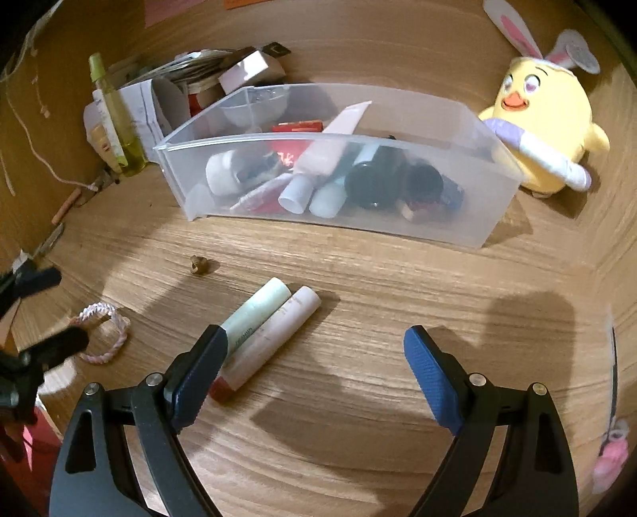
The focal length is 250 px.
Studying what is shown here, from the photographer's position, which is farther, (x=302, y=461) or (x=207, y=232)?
(x=207, y=232)

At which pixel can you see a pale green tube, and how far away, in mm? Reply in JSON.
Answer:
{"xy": [256, 312], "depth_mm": 128}

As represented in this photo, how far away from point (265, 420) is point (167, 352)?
0.247 feet

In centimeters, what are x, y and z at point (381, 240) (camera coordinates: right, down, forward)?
(4.9, -1.7, 17.3)

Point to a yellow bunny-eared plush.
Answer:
(546, 115)

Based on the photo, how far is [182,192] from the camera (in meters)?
0.18

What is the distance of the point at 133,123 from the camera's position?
0.784ft

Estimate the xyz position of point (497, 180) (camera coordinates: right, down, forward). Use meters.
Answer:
(0.109, -0.050, 0.110)

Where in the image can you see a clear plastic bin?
(339, 222)

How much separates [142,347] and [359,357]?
13.9 centimetres

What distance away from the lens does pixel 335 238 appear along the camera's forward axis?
0.18 m

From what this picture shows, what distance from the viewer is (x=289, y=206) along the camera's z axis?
0.574 feet

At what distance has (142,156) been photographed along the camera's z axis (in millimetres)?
288

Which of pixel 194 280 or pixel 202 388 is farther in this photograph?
pixel 194 280

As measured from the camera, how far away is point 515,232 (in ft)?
0.56

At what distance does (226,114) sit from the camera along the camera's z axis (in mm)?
210

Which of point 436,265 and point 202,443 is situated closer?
point 202,443

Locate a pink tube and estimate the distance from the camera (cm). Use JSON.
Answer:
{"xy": [275, 334], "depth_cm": 12.0}

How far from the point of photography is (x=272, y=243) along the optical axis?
0.18 meters

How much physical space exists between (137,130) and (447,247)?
40.8 cm

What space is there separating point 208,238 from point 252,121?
175mm
